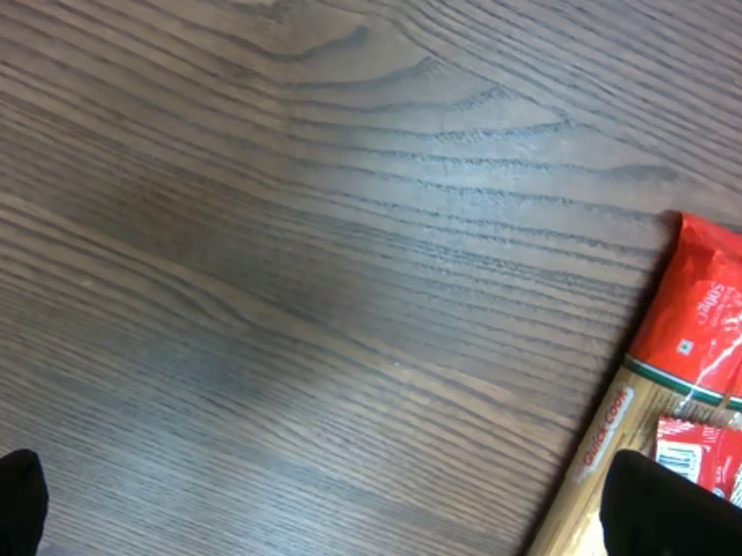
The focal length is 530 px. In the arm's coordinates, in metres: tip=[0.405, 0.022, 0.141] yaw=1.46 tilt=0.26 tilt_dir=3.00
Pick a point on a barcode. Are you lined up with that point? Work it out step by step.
Barcode: at (677, 454)
Where the gripper would land: (312, 306)
Offset right in the picture: about 0.150 m
Offset up in the picture: about -0.052 m
Picture right, in the arm's axes = (cos(yaw), sin(yaw)) = (cos(1.46), sin(1.46)) = (0.111, 0.994)
Picture up, in the arm's axes = (-sin(yaw), cos(yaw)) = (-0.994, 0.111)
Move = offset right * picture right + offset up * picture up = 0.150 * (0.111, 0.994) + (-0.052) * (-0.994, 0.111) = (0.068, 0.143) m
Goal = tip + move = (0.405, 0.022) + (0.068, 0.143) = (0.473, 0.165) m
Distance to move = sqrt(0.068^2 + 0.143^2) = 0.158 m
Lined up (within 0.02 m)? 0.158 >= 0.02, so no
